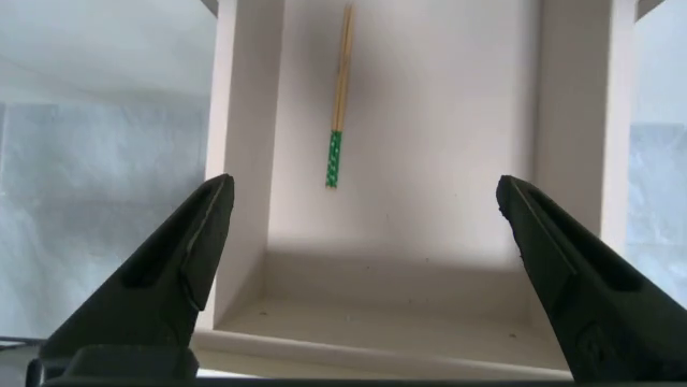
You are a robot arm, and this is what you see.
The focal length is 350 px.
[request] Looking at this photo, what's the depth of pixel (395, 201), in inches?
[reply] Its depth is about 17.2 in.
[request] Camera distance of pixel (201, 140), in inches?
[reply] Depth: 33.9 in.
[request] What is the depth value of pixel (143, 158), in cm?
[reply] Somewhere near 88.6 cm.
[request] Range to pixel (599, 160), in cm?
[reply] Depth: 29.2 cm.
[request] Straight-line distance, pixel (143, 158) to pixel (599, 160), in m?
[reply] Roughly 0.935 m in a straight line.
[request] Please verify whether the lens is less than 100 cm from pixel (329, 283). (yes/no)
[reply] Yes
